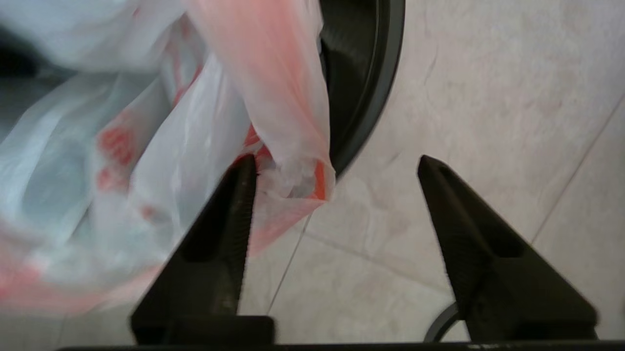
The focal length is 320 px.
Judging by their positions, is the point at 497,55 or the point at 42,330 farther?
the point at 42,330

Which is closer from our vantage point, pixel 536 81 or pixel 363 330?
pixel 536 81

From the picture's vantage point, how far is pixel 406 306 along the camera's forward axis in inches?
18.28

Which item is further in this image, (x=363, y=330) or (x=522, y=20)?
(x=363, y=330)

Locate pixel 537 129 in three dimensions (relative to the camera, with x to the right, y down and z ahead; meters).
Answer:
(0.284, -0.061, 0.389)

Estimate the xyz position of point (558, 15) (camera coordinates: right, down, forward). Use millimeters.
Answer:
(285, -189, 355)

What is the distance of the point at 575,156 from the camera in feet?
1.29

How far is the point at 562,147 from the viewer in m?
0.39

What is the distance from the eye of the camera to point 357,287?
1.521 ft

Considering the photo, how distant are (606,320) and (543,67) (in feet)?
1.24

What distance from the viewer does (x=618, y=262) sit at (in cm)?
42.0

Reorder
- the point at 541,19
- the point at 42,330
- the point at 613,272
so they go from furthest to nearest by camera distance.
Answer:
the point at 42,330
the point at 613,272
the point at 541,19

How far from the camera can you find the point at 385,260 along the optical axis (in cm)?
45.1

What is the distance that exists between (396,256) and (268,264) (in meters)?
0.19

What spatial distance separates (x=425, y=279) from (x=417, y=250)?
0.157 ft

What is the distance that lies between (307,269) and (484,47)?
37.5 centimetres

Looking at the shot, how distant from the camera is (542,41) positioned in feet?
1.19

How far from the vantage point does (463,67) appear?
14.92 inches

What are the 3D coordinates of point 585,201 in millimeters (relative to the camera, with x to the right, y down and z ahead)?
(360, 30, 404)

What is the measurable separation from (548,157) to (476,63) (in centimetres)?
15.5

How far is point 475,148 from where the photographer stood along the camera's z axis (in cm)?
40.3

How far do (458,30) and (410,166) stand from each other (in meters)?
0.17

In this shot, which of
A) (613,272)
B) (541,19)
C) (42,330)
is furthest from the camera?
(42,330)
